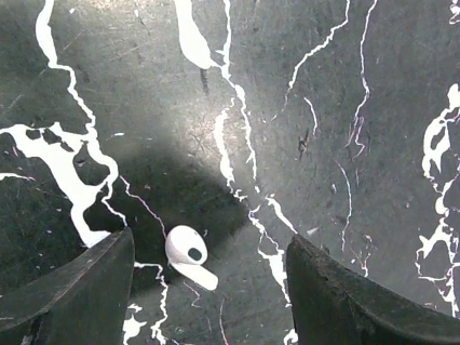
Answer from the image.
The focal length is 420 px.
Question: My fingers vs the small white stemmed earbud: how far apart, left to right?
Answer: 0.009 m left

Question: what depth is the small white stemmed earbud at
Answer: 0.160 m

